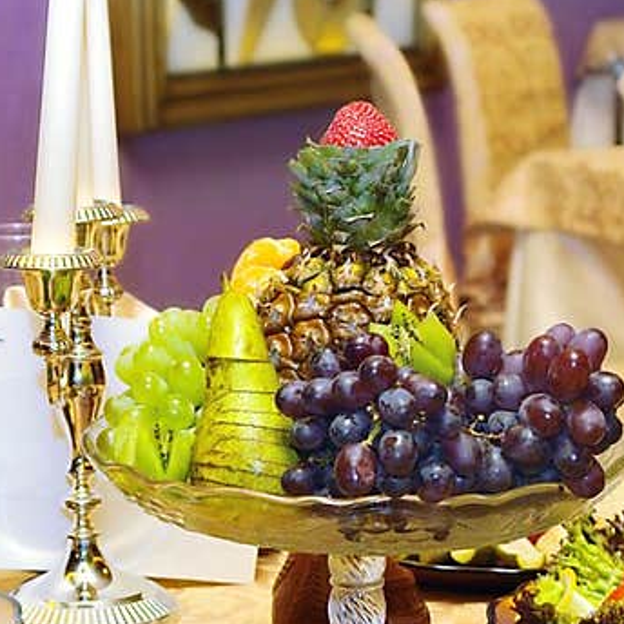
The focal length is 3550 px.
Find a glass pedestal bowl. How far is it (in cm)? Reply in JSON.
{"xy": [360, 594], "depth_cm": 176.2}
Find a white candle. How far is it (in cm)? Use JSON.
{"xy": [62, 22], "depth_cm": 191.6}
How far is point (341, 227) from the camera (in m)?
1.754
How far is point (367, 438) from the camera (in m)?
1.654
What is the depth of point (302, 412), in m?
1.647
